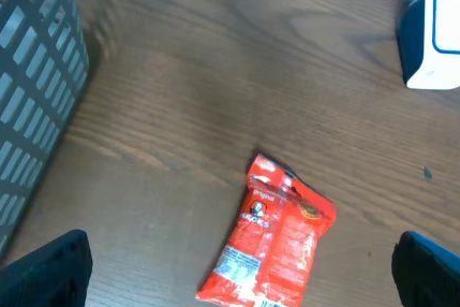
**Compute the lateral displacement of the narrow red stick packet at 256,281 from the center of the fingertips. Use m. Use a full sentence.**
Compared with the fingertips, the narrow red stick packet at 256,281 sits off to the side by 0.018 meters to the right.

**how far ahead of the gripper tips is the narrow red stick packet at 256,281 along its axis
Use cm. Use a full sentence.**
The approach depth from the fingertips to the narrow red stick packet at 256,281 is about 18.2 centimeters.

